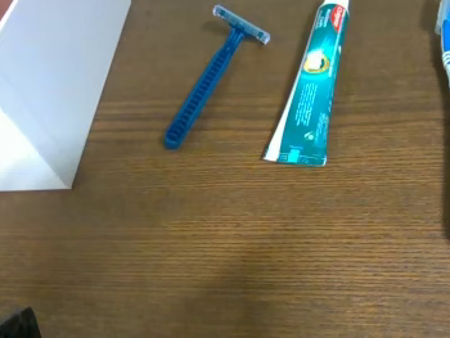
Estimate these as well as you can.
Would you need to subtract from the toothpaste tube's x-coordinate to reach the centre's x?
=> Yes.
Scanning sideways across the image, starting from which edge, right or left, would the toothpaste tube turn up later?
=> Left.
